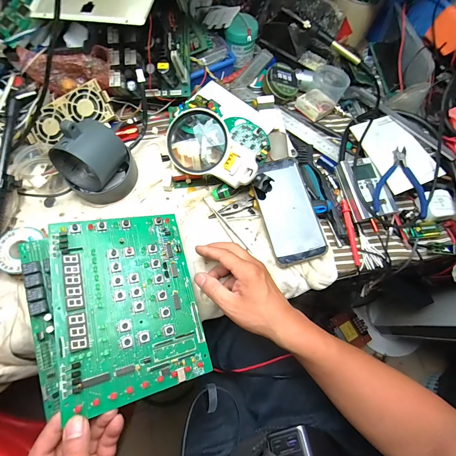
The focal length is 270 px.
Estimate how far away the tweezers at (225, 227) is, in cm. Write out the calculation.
Opposite edges: (208, 197), (250, 253)
Real size across the view: about 11.2 cm
Apparent size = sqrt((250 - 208)^2 + (253 - 197)^2) = 70 px
Depth = focal length * real size / apparent size = 270 * 11.2 / 70 = 43.2 cm
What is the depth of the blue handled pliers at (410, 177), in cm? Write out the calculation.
Opposite edges: (396, 148), (424, 219)
Real size across the view: about 12.1 cm
Apparent size = sqrt((424 - 396)^2 + (219 - 148)^2) = 76 px
Depth = focal length * real size / apparent size = 270 * 12.1 / 76 = 43.0 cm
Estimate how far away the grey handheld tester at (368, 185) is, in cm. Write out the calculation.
Opposite edges: (344, 160), (370, 218)
Real size across the view: about 10.6 cm
Apparent size = sqrt((370 - 344)^2 + (218 - 160)^2) = 64 px
Depth = focal length * real size / apparent size = 270 * 10.6 / 64 = 44.7 cm
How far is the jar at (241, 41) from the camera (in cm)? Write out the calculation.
Opposite edges: (247, 13), (234, 69)
Real size across the view: about 11.3 cm
Apparent size = sqrt((247 - 234)^2 + (69 - 13)^2) = 57 px
Depth = focal length * real size / apparent size = 270 * 11.3 / 57 = 53.5 cm
